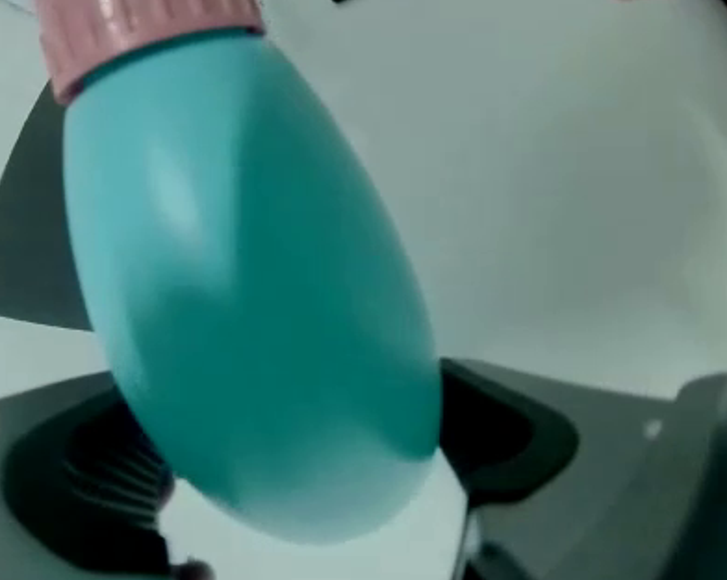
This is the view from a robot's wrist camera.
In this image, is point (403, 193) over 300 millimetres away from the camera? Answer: No.
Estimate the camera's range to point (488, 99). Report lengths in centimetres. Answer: 16.2 centimetres.
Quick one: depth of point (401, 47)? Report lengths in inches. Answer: 7.8 inches.
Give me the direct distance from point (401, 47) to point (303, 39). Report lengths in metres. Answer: 0.181 metres.
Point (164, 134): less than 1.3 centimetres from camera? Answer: No.
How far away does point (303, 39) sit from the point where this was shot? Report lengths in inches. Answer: 10.8 inches.
